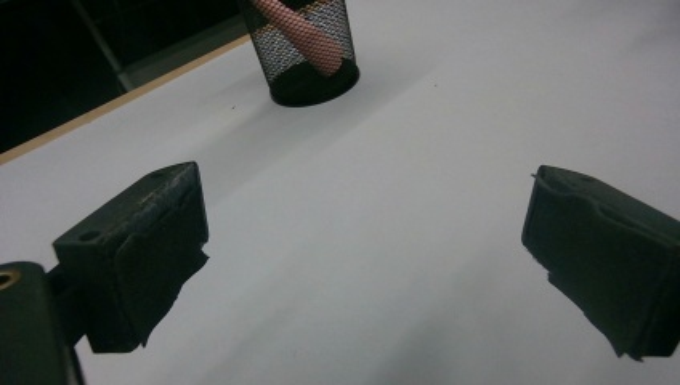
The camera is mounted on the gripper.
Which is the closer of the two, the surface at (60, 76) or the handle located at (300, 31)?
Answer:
handle located at (300, 31)
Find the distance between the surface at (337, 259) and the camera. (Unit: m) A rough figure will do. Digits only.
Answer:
0.17
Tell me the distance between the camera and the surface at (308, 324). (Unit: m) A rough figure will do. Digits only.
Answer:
0.15
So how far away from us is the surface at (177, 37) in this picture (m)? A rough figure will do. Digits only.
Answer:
1.63
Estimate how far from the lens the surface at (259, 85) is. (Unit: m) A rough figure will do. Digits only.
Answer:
0.34
